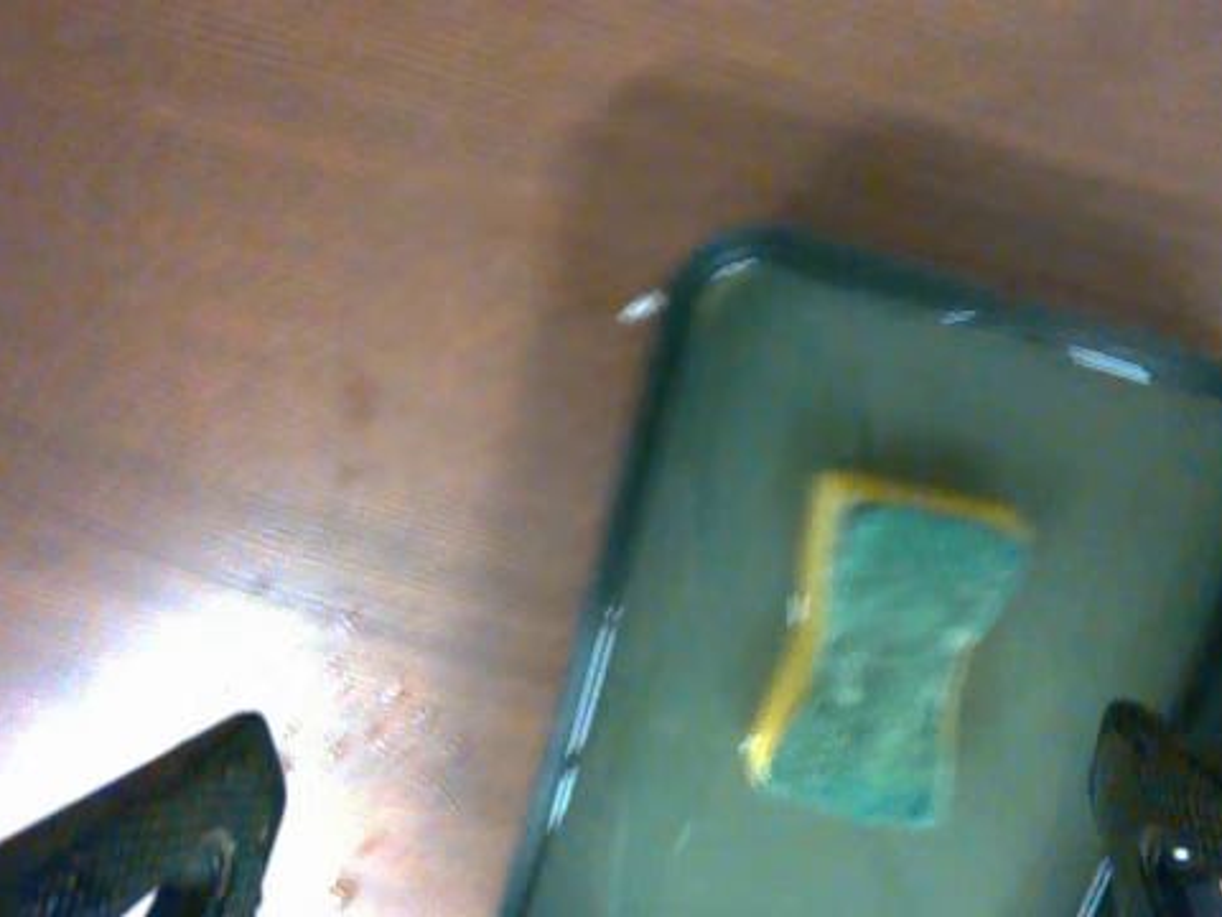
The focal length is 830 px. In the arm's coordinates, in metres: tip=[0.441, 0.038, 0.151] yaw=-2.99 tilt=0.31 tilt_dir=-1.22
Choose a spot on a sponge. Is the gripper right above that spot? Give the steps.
Sponge: at (912, 548)
Where the gripper would land: (722, 493)
Gap right in the image ~ 0.052 m
Gap up in the image ~ -0.008 m
Image right, in the arm's axes = (cos(yaw), sin(yaw)) = (cos(-2.99), sin(-2.99)) = (-0.989, -0.151)
Image up, in the arm's axes = (-sin(yaw), cos(yaw)) = (0.151, -0.989)
Move = gap right * image right + gap up * image up = 0.052 * (-0.989, -0.151) + (-0.008) * (0.151, -0.989) = (-0.053, 0.000) m
Target = tip + move = (0.441, 0.038) + (-0.053, 0.000) = (0.388, 0.038) m
Length of the move = sqrt((-0.053)**2 + 0.000**2) = 0.053 m
Lined up (within 0.02 m)? 0.053 >= 0.02, so no
